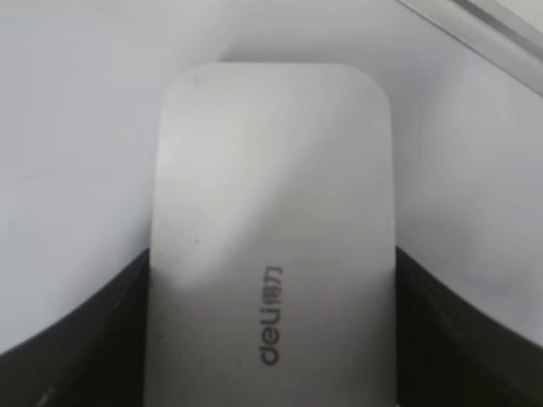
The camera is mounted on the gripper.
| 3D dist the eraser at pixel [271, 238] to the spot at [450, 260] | 7.4 centimetres |
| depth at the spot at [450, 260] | 14.2 centimetres |
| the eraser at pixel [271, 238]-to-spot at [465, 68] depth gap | 4.8 centimetres |
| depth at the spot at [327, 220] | 10.2 centimetres |
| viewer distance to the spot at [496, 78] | 14.9 centimetres |
